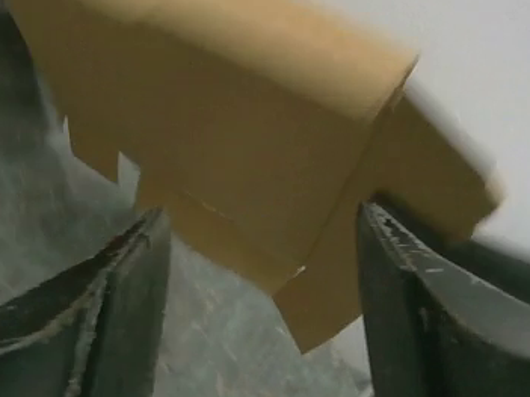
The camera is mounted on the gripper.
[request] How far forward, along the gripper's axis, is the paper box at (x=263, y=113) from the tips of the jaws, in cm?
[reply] 11.1
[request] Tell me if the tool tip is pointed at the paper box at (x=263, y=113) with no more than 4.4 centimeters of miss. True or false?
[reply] false
